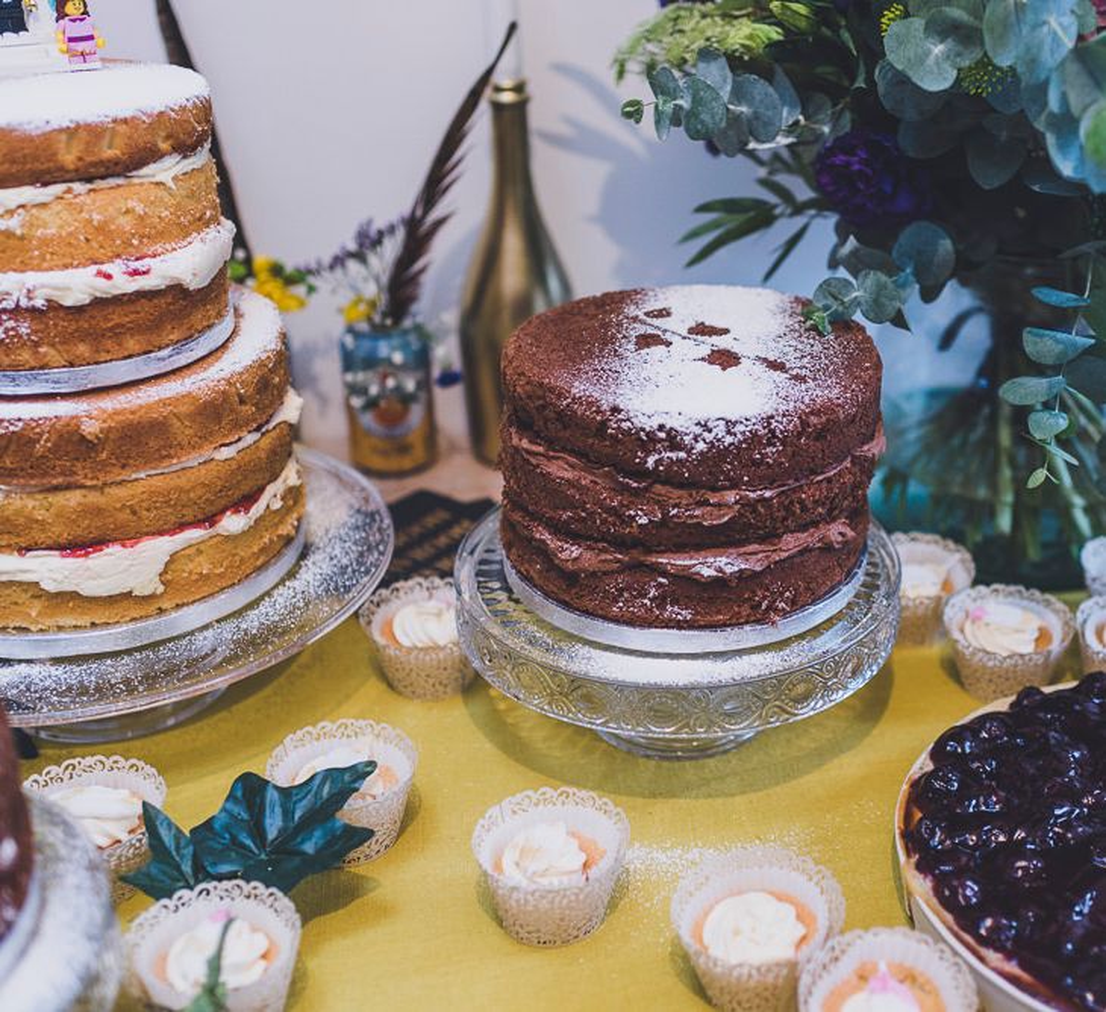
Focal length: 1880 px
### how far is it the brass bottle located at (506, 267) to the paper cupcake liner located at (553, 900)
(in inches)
21.7 inches

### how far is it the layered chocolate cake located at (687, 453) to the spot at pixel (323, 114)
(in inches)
20.3 inches

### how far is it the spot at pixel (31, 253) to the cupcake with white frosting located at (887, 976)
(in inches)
21.4 inches

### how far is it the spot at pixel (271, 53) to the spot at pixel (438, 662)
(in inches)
18.1 inches

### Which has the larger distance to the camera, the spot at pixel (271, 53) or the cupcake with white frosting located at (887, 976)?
the spot at pixel (271, 53)

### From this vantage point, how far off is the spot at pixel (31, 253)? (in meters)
0.948 meters

